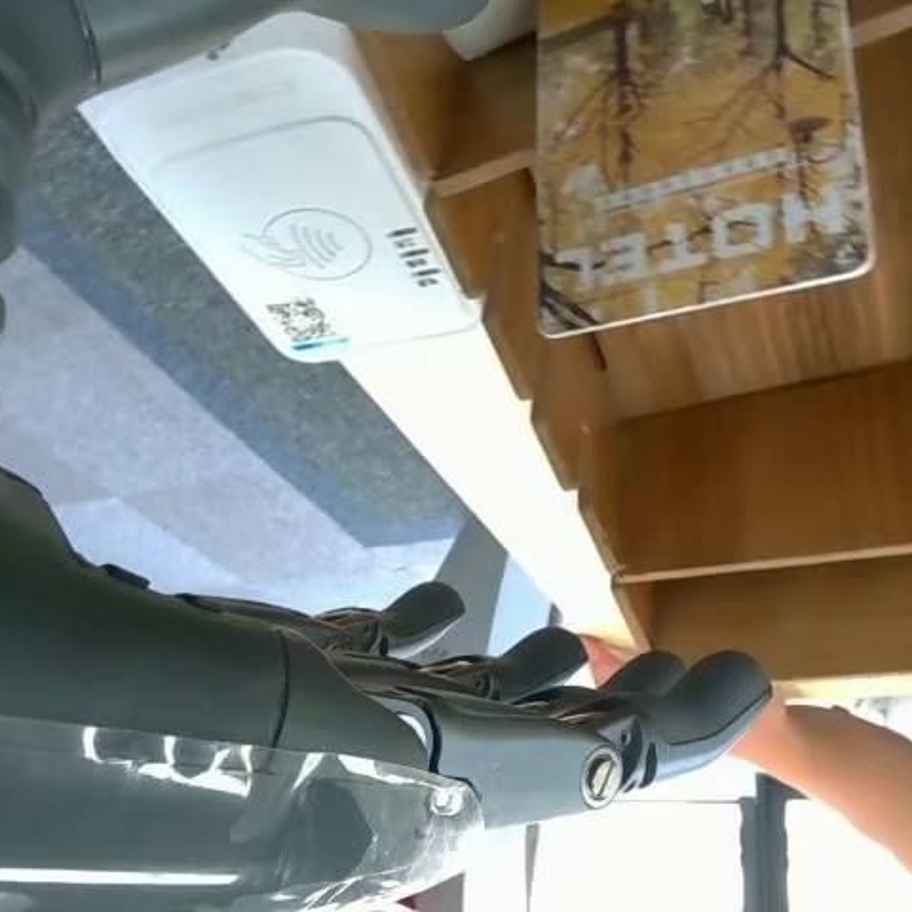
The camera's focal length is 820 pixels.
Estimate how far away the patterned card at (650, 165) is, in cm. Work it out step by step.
Actual span ~ 5.5 cm
Edges: (536, 168), (863, 160)
Apparent span = sqrt((863 - 536)**2 + (168 - 160)**2) = 327 px
Distance from the camera = focal length * actual span / apparent span = 820 * 5.5 / 327 = 13.8 cm
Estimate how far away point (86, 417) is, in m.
1.629
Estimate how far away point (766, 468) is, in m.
0.212
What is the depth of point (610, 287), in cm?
13.3
